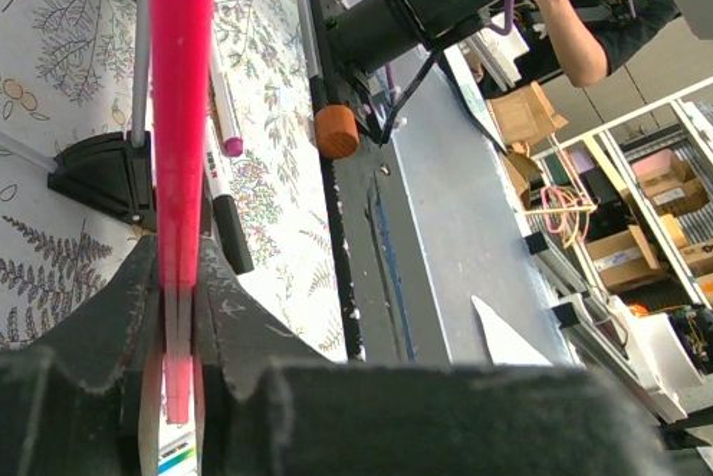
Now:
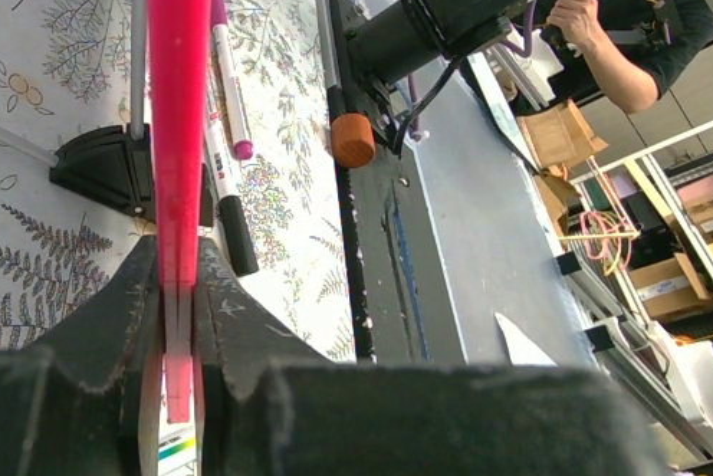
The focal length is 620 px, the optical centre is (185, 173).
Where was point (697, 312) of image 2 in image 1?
[648, 281]
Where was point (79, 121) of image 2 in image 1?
[74, 125]
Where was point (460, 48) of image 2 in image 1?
[441, 42]
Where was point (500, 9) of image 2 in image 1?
[481, 7]
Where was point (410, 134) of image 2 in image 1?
[392, 125]
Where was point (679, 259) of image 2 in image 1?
[632, 231]
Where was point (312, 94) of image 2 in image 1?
[296, 85]
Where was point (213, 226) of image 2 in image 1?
[210, 226]
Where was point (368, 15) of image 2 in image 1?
[347, 2]
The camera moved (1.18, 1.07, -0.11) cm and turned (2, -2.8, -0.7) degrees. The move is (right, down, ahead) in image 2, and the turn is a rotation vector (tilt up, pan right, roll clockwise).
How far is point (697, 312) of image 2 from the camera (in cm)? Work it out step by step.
Match in image 1: (648, 281)
Lens distortion: too large to triangulate
Depth by eye ≈ 337.7 cm
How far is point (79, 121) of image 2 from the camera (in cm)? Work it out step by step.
Match in image 1: (74, 125)
Lens distortion: small
Without the rotation = (74, 125) rotated by (-2, 2.8, 0.7) degrees = (106, 146)
Shift in x = 106 - 79 = 27 px
Pixels from centre = 106 - 185 = -79 px
Depth = (focal length × move right - pixels from centre × move ahead) / shift = (620 × 1.18 - (-79) × (-0.11)) / 27 = (731.6 - 8.69) / 27 = 722.91 / 27 = 26.8 cm
